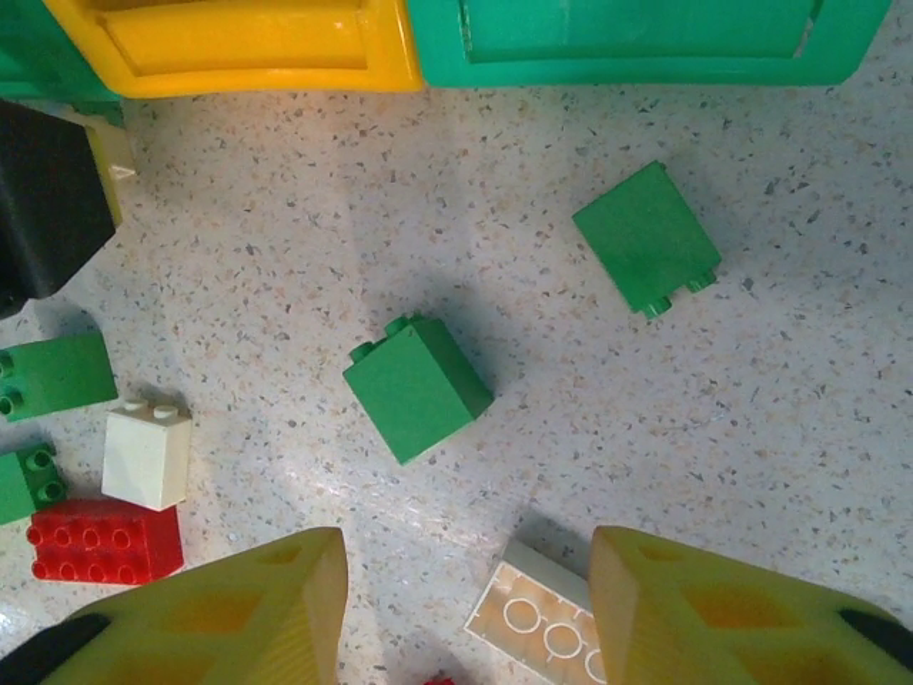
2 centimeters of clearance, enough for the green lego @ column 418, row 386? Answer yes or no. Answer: no
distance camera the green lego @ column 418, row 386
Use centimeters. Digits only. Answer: 18.5
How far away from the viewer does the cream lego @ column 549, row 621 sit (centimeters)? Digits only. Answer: 19.4
